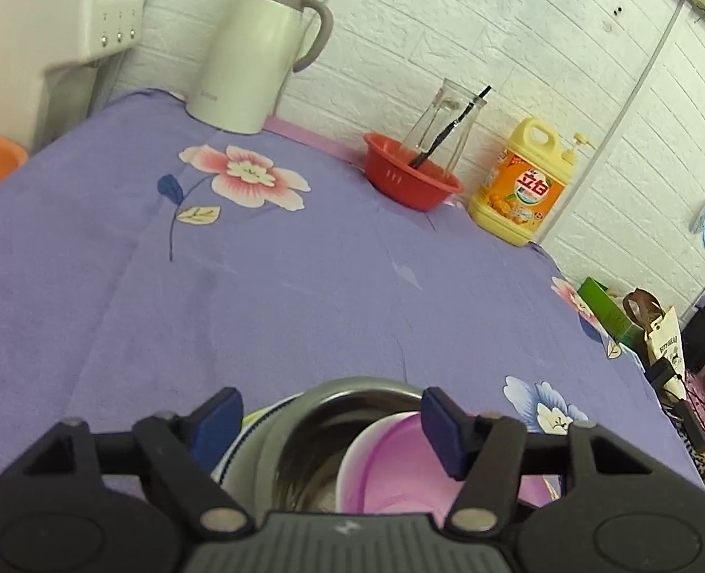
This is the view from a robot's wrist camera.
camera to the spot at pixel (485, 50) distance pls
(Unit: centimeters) ~68.4 cm
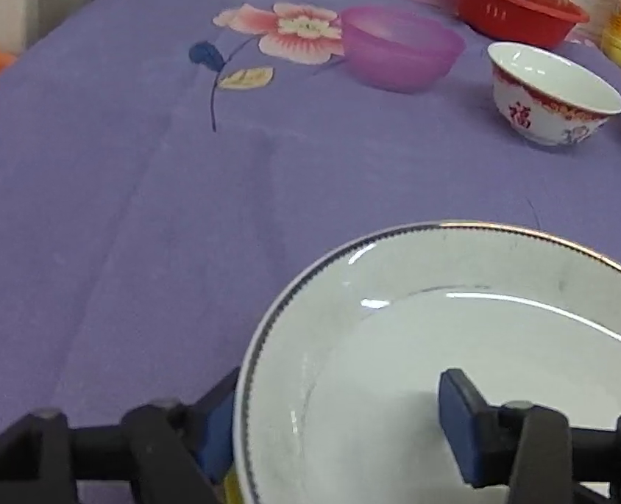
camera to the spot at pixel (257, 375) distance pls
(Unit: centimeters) ~13.4 cm
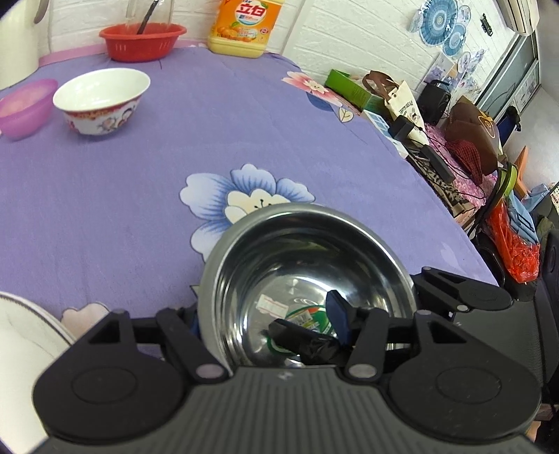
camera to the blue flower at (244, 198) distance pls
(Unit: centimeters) ~23.2 cm
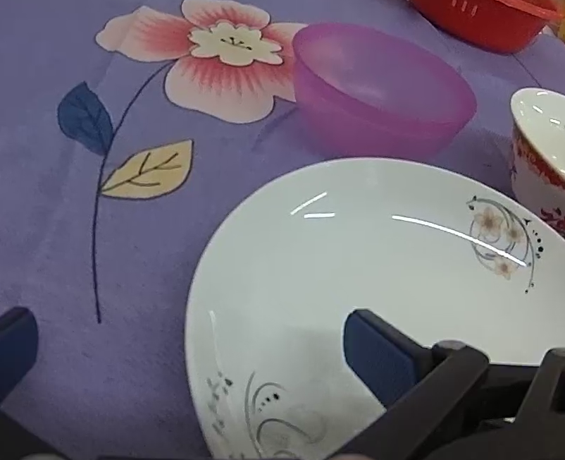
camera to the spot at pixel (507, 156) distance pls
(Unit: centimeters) ~31.6 cm
